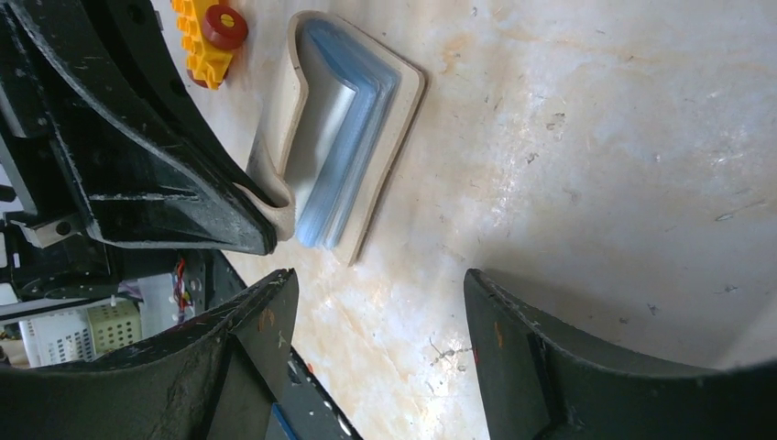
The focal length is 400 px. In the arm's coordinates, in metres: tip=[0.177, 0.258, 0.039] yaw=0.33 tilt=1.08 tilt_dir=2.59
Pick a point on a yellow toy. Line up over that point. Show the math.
Yellow toy: at (212, 25)
Where the gripper would land: (431, 266)
Gap right in the image ~ -0.167 m
Gap up in the image ~ 0.135 m
Image right, in the arm's axes = (cos(yaw), sin(yaw)) = (cos(0.33), sin(0.33)) = (0.946, 0.324)
Image up, in the arm's axes = (-sin(yaw), cos(yaw)) = (-0.324, 0.946)
Move = gap right * image right + gap up * image up = -0.167 * (0.946, 0.324) + 0.135 * (-0.324, 0.946) = (-0.202, 0.074) m
New position = tip + move = (0.177, 0.258) + (-0.202, 0.074) = (-0.025, 0.332) m
Distance to move = sqrt((-0.202)**2 + 0.074**2) = 0.215 m
Lined up already (within 0.02 m)? 0.215 >= 0.02, so no
